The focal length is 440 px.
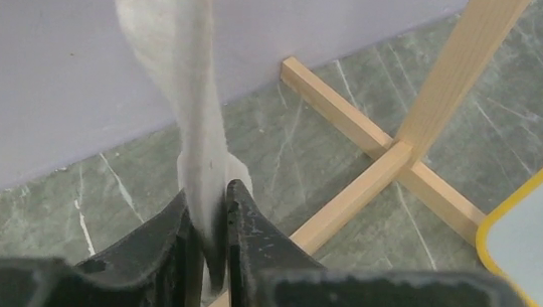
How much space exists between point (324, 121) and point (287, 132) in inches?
1.43

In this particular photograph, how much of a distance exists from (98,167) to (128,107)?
0.057 m

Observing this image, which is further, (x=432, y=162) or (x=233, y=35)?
(x=432, y=162)

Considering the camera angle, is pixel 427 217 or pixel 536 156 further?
pixel 536 156

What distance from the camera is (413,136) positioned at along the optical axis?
0.324 metres

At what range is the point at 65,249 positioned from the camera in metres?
0.312

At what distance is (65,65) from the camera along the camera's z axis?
0.285 m

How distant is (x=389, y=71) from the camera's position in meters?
0.435

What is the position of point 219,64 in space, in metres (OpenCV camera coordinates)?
(-0.044, -0.075, 0.363)

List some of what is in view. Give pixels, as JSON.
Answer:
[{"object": "white sock", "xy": [175, 40]}]

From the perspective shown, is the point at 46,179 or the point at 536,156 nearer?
the point at 46,179

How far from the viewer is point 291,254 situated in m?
0.085

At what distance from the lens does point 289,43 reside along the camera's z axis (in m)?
0.389

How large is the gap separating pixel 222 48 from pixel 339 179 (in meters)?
0.144

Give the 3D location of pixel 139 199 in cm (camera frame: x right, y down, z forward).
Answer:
(-10.5, 3.7, 33.9)

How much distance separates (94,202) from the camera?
1.096ft

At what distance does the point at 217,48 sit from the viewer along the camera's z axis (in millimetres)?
349

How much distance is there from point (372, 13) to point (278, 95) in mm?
122
